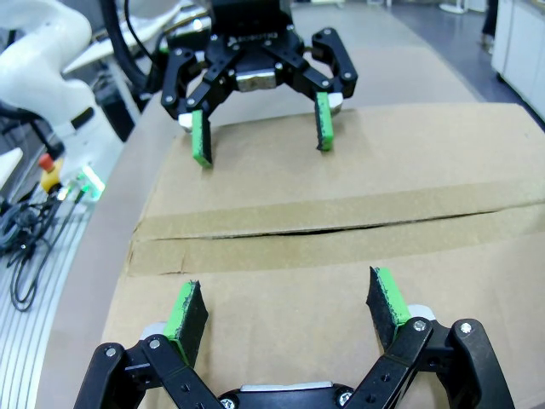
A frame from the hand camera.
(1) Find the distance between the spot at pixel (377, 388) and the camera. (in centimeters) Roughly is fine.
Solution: 7 cm.
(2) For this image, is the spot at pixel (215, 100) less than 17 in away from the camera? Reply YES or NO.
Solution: YES.
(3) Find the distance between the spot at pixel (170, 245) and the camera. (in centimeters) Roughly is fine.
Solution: 19 cm.
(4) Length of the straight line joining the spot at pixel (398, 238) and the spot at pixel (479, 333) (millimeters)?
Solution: 87 mm.
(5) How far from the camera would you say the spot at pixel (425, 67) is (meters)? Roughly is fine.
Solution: 0.49 m.
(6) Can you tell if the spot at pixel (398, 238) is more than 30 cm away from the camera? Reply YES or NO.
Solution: NO.
